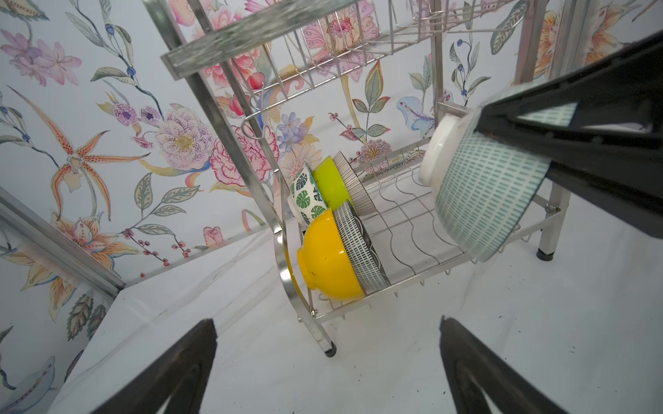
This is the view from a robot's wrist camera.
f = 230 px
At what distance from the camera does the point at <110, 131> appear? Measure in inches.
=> ~17.5 inches
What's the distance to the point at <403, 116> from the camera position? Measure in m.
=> ~0.560 meters
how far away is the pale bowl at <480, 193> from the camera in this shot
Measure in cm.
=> ~12.4 centimeters
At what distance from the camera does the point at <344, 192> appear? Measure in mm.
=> ~343 millimeters
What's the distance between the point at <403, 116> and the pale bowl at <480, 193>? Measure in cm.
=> ~48.4 centimeters
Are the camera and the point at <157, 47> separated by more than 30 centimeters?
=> yes
